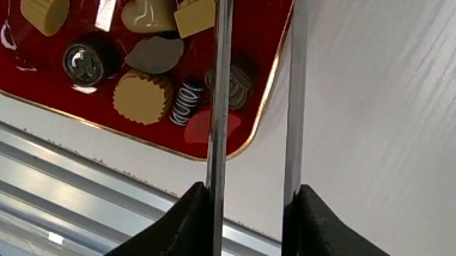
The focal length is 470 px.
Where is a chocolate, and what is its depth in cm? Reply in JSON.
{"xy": [92, 59], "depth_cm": 24.6}
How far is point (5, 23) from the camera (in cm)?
25.9
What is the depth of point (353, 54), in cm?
23.9
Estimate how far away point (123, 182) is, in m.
0.293
